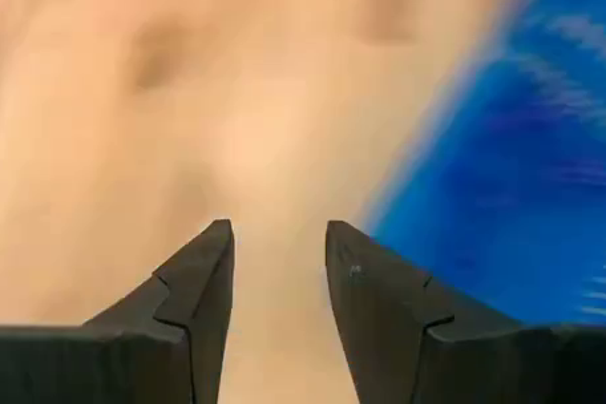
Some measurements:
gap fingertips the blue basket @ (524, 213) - 147 millimeters
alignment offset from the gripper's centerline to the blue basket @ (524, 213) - right by 118 millimeters and down by 31 millimeters
